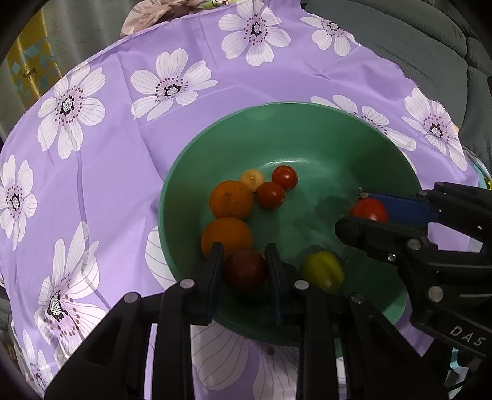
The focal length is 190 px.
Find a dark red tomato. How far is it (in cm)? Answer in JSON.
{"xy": [284, 175], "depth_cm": 19.4}
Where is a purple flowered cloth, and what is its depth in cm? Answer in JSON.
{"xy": [180, 85], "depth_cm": 42.5}
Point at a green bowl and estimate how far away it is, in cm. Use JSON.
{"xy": [337, 154], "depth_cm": 19.3}
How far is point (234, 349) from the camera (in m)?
0.114
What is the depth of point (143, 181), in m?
0.230
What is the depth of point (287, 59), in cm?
45.7
